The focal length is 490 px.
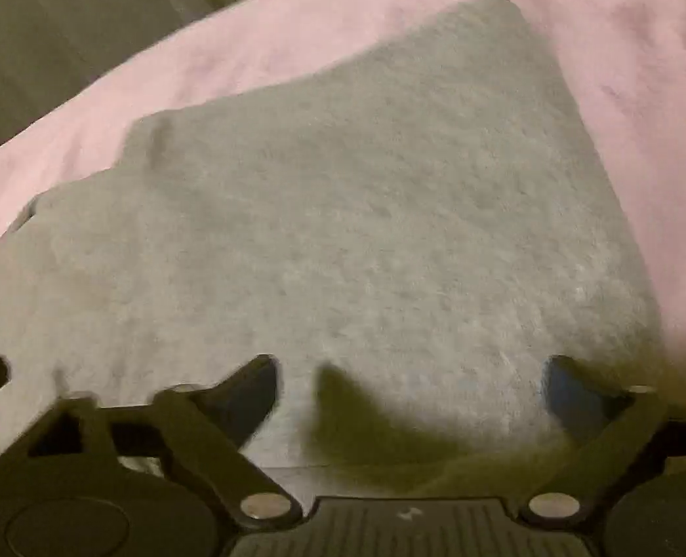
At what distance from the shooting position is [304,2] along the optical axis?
354 mm

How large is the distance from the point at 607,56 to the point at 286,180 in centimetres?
17.8

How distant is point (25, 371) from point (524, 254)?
1.021ft

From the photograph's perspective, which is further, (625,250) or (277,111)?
(277,111)

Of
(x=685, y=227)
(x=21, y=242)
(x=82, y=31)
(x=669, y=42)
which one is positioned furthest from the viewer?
(x=82, y=31)

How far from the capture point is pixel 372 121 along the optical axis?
0.719 feet

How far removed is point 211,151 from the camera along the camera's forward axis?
251 millimetres

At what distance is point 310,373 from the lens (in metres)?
0.182

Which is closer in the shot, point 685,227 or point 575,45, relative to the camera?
point 685,227

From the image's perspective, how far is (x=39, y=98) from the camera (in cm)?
126.9

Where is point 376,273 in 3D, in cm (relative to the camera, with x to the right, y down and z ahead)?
(1.3, -0.2, 18.7)

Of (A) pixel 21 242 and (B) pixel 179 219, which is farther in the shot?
(A) pixel 21 242

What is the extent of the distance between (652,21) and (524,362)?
21.4 cm

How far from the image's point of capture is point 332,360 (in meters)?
0.180

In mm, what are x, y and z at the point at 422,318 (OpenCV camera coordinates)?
(28, 15, 172)

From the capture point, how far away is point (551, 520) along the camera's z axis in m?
0.052

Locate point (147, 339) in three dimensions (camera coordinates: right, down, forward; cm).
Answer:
(-10.0, 3.2, 23.0)

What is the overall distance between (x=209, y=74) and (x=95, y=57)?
1.134m

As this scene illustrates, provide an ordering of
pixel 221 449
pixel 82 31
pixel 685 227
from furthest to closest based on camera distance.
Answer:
pixel 82 31 → pixel 685 227 → pixel 221 449

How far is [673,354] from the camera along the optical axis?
0.134 metres

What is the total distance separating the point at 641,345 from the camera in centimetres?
13.8

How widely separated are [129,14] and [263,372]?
1.318 meters

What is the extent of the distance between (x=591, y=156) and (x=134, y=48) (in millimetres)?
1345
